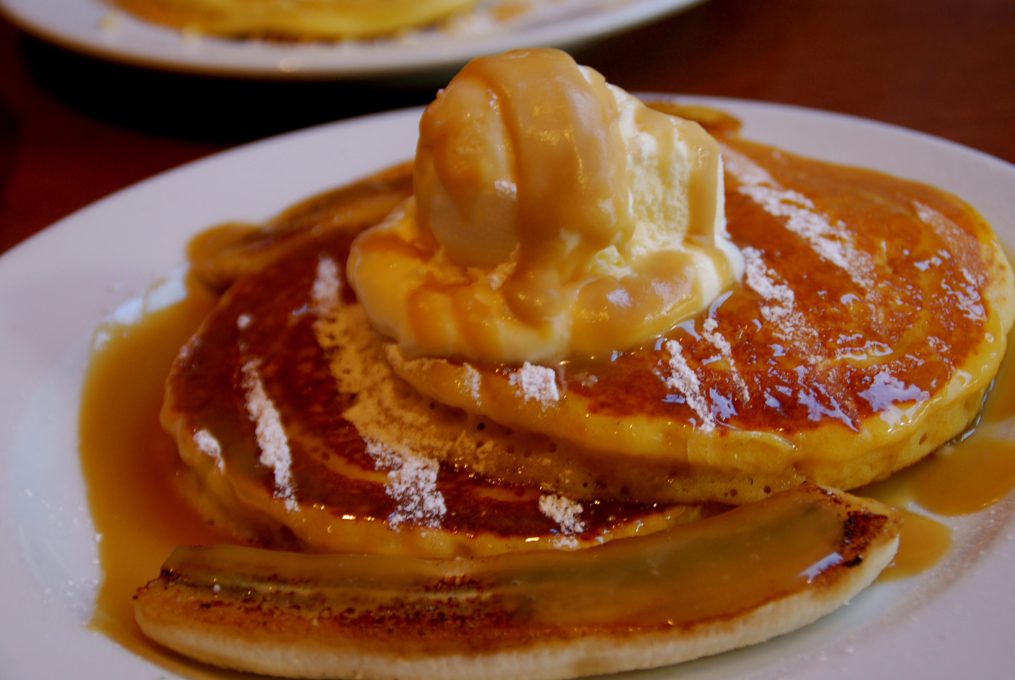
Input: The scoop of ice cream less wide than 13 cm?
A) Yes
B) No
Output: A)
